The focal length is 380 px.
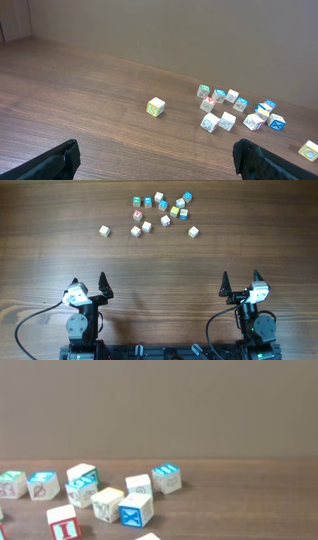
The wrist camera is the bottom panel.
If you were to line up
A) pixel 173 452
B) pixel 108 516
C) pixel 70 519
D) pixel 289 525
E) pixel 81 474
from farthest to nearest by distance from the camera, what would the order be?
pixel 173 452, pixel 81 474, pixel 108 516, pixel 70 519, pixel 289 525

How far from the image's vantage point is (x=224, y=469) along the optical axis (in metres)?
0.590

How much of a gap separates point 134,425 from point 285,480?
26.9 cm

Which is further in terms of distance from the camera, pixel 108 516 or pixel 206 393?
pixel 206 393

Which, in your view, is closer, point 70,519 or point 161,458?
point 70,519

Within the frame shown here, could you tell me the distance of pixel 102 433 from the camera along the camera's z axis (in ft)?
2.230

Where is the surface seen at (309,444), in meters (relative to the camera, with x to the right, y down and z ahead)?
(0.247, -0.010, 0.595)

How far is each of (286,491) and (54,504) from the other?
32.1 centimetres

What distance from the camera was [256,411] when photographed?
1.957 feet

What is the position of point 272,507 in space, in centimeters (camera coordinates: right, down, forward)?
(14.6, 7.4, 47.2)

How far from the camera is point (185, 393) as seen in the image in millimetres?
615

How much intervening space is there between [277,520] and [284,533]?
0.088 feet

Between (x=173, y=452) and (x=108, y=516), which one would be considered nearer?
(x=108, y=516)

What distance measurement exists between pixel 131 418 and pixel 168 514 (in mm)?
219

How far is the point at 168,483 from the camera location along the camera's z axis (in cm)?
54.2

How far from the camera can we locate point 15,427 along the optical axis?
2.345 feet

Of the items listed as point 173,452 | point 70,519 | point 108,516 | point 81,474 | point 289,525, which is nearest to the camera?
point 289,525

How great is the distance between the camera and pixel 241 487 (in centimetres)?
53.3

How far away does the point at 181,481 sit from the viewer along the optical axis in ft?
1.885

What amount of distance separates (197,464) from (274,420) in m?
0.143

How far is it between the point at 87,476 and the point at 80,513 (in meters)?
0.056

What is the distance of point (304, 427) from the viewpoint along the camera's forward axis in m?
0.586

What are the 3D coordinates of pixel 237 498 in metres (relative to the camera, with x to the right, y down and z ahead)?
(0.107, 0.065, 0.507)
